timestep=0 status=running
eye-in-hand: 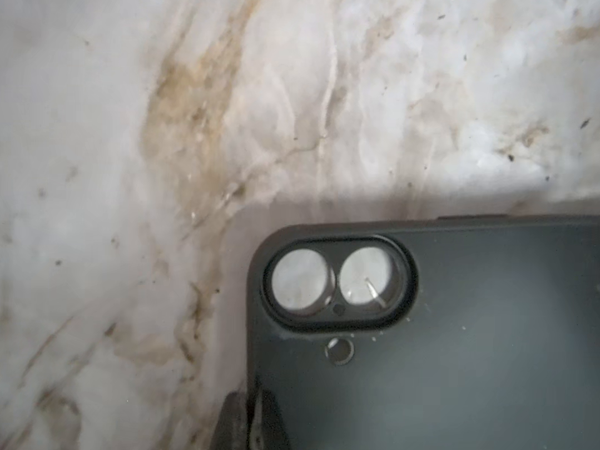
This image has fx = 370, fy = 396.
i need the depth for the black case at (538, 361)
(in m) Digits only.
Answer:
0.122
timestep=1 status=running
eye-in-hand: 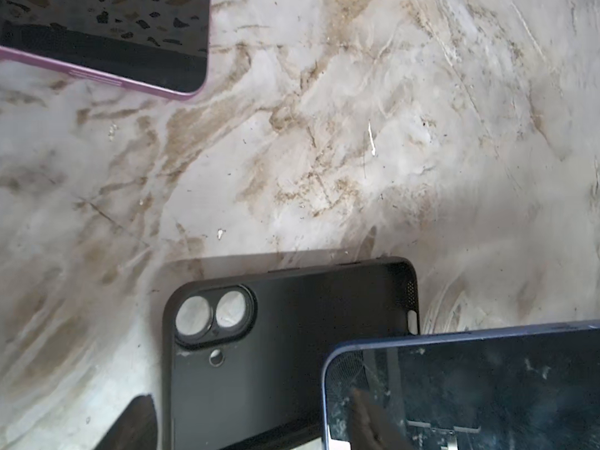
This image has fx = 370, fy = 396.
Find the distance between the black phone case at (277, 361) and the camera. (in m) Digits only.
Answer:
0.180
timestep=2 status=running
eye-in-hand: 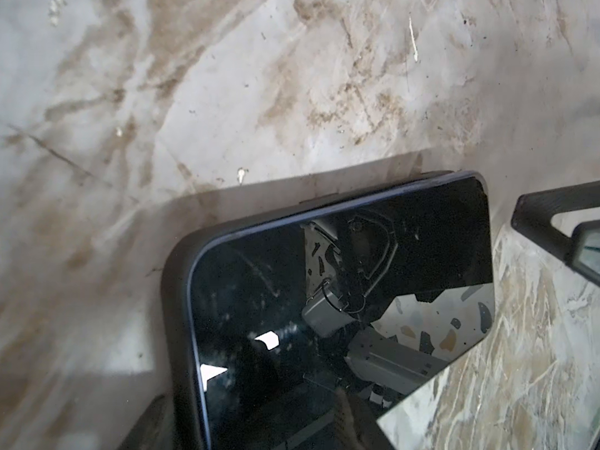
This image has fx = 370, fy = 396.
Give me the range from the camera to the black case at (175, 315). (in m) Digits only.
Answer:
0.089
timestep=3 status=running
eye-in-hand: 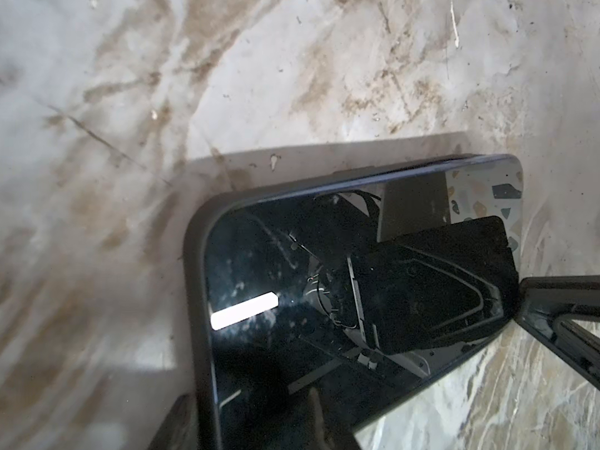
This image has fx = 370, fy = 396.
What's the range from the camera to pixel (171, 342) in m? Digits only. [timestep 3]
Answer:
0.093
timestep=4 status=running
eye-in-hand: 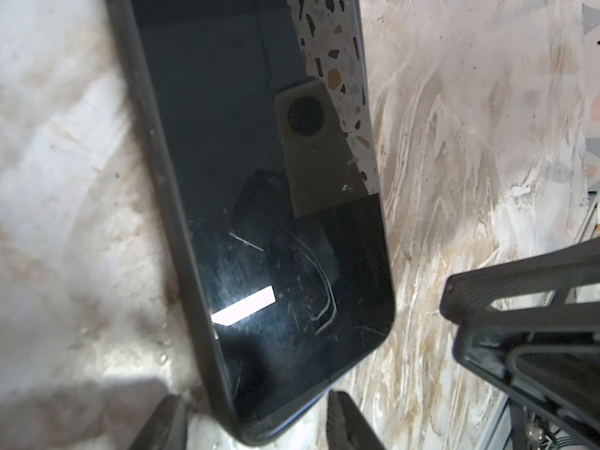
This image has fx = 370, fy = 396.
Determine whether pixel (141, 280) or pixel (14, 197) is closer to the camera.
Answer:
pixel (14, 197)
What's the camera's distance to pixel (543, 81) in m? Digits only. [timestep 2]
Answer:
0.283
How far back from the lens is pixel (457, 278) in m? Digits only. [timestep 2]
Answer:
0.166
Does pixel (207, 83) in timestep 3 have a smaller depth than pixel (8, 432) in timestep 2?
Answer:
no
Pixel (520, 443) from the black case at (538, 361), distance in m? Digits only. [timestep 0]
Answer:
0.024
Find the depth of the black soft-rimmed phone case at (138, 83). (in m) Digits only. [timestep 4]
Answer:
0.081
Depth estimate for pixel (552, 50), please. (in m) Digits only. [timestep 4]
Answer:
0.370
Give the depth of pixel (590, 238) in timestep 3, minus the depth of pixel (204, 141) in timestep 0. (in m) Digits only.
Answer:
0.177
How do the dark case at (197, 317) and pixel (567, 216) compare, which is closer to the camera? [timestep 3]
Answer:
dark case at (197, 317)
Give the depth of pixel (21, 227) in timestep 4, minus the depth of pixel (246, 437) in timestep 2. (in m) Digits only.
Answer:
-0.033
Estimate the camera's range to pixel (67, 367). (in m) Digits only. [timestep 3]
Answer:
0.078
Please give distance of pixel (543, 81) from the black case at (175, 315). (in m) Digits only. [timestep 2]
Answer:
0.302
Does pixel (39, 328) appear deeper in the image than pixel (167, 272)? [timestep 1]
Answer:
no
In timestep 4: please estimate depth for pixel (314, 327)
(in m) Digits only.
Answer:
0.119
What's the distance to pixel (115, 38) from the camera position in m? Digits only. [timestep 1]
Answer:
0.130
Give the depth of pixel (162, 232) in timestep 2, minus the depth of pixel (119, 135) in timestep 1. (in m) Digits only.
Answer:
-0.043
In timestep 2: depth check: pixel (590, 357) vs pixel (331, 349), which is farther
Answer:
pixel (590, 357)
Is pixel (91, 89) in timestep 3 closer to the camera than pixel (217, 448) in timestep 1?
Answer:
yes
